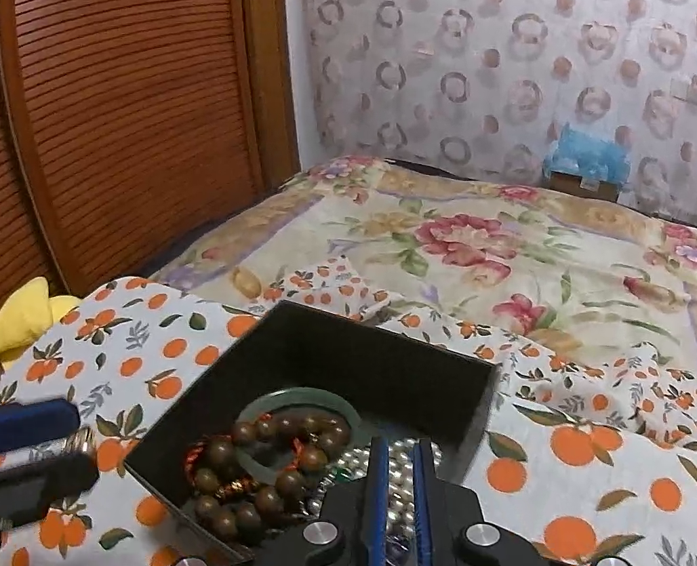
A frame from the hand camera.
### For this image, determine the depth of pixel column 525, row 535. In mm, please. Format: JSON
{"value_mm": 157}

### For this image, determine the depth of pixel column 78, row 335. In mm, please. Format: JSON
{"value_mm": 341}

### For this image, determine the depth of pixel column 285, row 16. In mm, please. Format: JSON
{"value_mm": 1886}

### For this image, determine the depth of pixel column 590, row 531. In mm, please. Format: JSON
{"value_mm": 151}

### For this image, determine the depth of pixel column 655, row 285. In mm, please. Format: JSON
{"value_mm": 775}

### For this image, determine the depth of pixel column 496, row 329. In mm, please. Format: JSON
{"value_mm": 669}

